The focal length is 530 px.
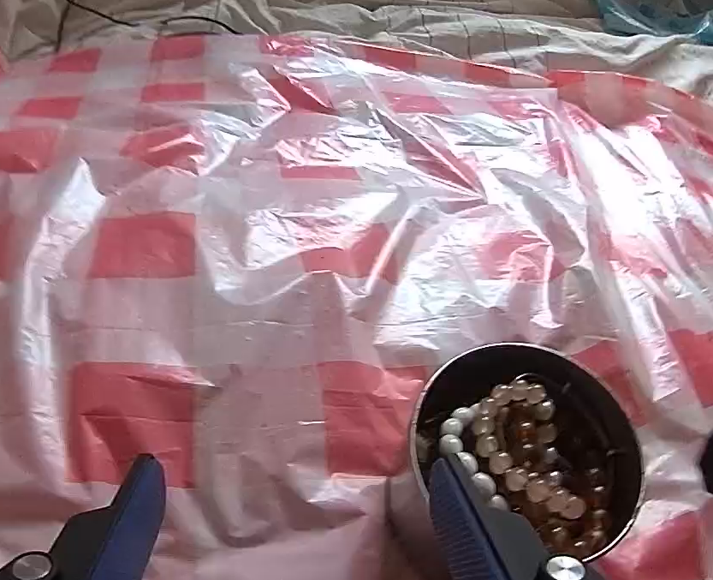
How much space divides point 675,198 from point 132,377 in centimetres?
47.6

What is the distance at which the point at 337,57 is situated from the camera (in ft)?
1.73

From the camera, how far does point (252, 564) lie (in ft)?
0.58

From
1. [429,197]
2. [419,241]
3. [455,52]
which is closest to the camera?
[419,241]

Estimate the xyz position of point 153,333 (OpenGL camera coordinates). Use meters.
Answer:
(-0.093, -0.019, -0.230)

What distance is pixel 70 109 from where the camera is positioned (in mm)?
394

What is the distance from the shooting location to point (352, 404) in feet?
0.75

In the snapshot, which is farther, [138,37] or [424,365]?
[138,37]

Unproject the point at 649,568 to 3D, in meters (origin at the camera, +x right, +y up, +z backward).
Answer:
(0.132, -0.116, -0.181)

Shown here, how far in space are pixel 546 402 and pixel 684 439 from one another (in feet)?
0.34

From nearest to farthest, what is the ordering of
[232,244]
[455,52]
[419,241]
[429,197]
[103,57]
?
[232,244], [419,241], [429,197], [103,57], [455,52]

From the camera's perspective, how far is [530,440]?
19.1 centimetres

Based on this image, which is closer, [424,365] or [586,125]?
[424,365]

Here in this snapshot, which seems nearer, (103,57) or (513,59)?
(103,57)

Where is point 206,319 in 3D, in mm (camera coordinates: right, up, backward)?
(-70, -13, -242)

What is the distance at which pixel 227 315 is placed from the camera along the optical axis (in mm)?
246

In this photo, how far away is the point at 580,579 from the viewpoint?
69 mm

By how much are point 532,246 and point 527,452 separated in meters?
0.19

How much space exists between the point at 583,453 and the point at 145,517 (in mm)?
182

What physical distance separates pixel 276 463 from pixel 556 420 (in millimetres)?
121

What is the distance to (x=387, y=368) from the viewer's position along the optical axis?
0.25 m

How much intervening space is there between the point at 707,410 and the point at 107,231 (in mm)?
361

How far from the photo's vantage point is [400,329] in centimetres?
26.6
